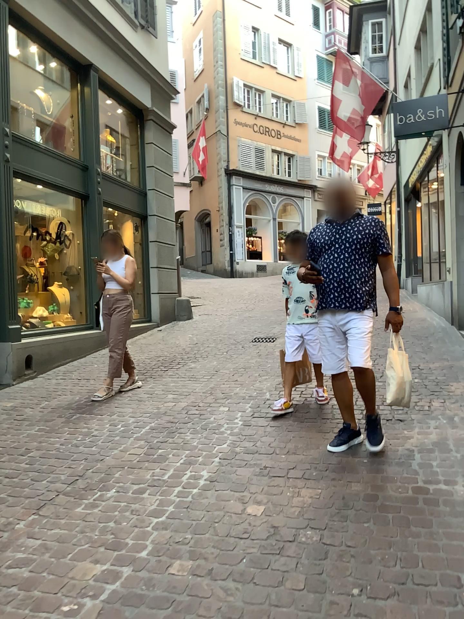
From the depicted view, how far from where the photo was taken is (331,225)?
335 centimetres

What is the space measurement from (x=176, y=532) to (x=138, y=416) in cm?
191

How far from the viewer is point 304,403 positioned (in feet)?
13.7

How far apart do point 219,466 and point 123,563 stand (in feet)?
3.30

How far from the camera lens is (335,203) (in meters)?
3.33

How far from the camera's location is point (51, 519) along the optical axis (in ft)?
8.50

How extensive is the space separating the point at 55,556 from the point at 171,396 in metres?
2.54

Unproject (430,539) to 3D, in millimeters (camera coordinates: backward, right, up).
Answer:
(-2199, 851, -1009)

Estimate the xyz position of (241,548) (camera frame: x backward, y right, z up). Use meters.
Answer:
(-2.23, 0.05, -1.07)

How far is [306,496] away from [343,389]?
88 centimetres

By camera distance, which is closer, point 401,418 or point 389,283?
point 389,283

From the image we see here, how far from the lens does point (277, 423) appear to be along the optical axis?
384 centimetres

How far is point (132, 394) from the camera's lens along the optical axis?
4.92m

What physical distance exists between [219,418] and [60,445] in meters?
1.20

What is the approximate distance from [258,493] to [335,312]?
46.8 inches

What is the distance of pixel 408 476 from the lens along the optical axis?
9.20 feet

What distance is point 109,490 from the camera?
9.41ft

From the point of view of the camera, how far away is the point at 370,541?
2217 mm

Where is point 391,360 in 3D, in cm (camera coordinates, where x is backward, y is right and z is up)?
(-306, 95, -34)
